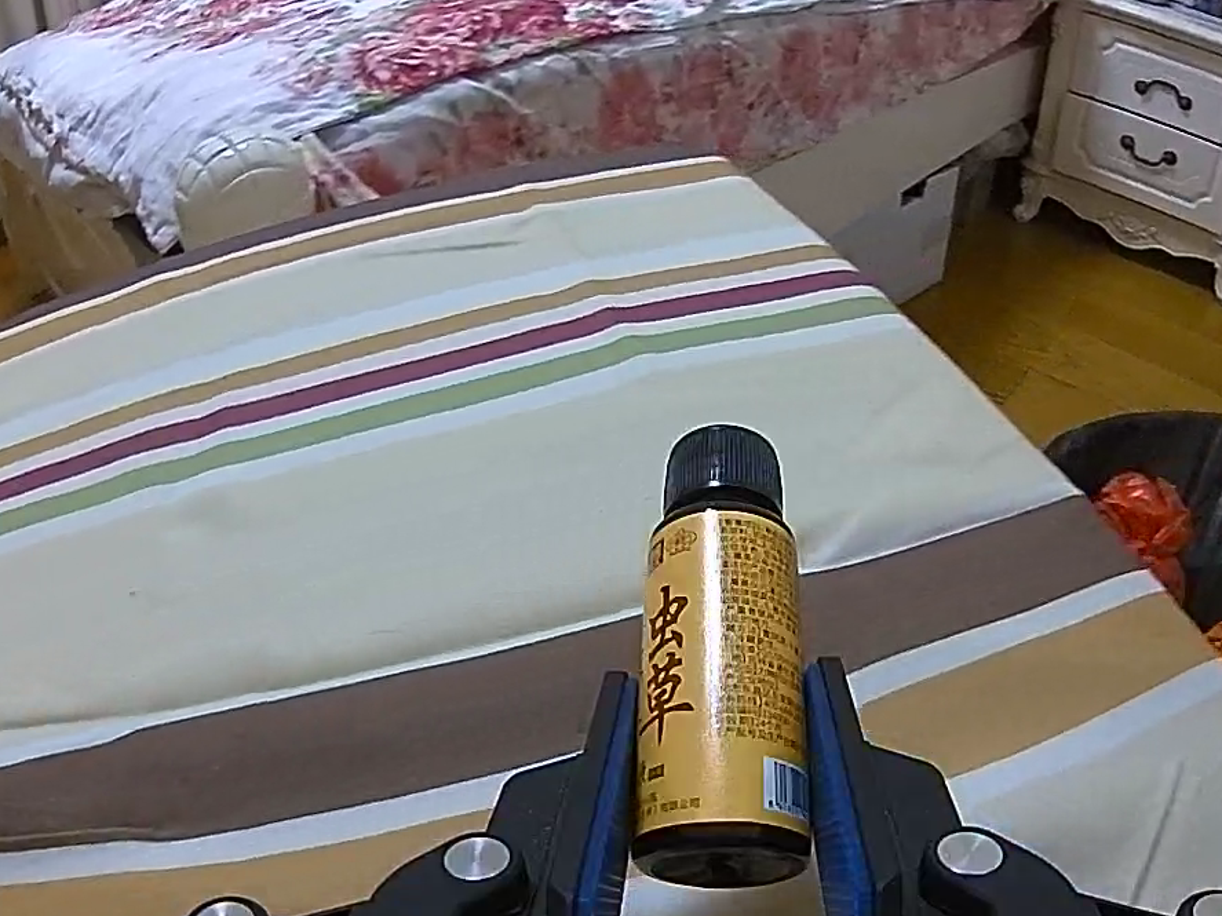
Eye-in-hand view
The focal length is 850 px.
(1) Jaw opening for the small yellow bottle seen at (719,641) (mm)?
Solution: 21 mm
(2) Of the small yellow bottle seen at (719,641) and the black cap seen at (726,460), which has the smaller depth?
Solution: the small yellow bottle
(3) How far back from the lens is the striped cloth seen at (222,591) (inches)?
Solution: 7.4 in
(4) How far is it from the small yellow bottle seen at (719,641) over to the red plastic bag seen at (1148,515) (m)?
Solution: 0.294 m
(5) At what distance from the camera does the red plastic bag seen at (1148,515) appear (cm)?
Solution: 33.6 cm
